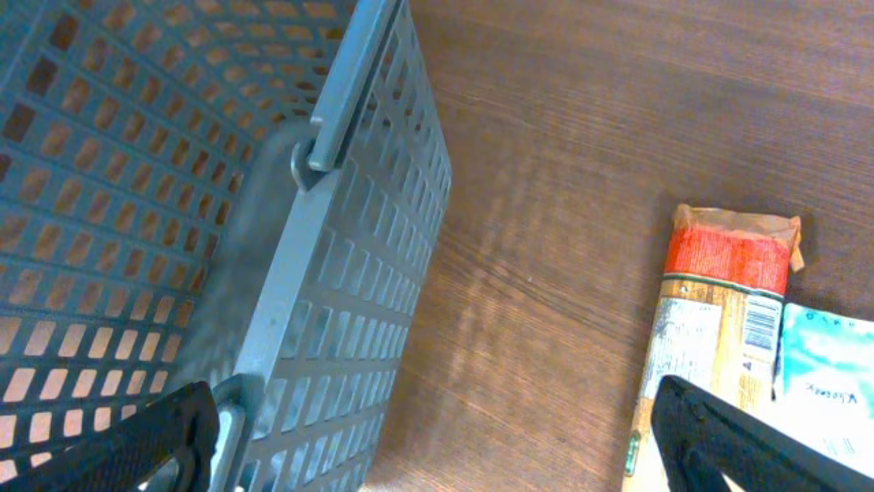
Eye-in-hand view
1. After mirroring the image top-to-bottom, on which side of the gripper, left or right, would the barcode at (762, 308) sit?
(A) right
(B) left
A
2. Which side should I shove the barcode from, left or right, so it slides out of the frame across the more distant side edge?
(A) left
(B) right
B
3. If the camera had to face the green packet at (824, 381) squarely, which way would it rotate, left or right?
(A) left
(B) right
B
